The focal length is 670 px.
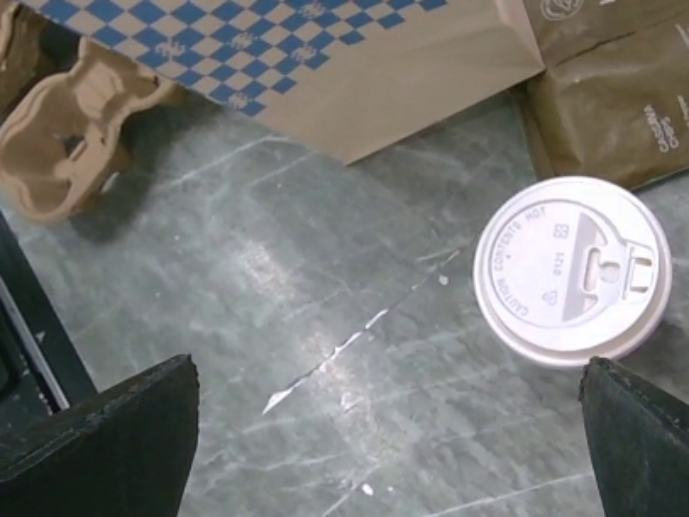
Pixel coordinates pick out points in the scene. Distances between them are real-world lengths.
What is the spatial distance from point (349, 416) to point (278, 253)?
4.97 inches

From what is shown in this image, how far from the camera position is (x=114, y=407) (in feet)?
0.372

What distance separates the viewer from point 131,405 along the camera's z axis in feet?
0.384

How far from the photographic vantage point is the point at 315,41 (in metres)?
0.329

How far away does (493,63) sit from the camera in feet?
1.262

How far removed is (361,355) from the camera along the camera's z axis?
44.1 centimetres

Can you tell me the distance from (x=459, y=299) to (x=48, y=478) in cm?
35.2

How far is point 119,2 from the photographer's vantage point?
0.284 m

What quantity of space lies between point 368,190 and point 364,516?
0.216 meters

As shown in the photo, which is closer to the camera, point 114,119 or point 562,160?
point 562,160

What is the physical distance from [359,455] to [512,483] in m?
0.099

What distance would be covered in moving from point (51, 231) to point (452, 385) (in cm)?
35.4

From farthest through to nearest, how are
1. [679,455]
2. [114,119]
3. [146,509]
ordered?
1. [114,119]
2. [146,509]
3. [679,455]

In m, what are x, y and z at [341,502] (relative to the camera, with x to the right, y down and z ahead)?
(-0.002, 0.157, 0.425)

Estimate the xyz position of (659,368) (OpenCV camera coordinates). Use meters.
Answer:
(0.184, 0.064, 0.370)

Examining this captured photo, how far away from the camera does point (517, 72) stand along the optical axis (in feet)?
1.315

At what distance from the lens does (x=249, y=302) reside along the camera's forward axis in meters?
0.481

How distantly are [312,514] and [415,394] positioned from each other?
0.104m

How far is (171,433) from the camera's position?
13.4 cm

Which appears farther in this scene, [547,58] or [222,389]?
[222,389]

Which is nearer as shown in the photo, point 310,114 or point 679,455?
point 679,455

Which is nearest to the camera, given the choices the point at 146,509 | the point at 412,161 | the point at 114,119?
the point at 146,509

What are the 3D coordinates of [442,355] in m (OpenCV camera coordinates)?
(0.063, 0.062, 0.420)
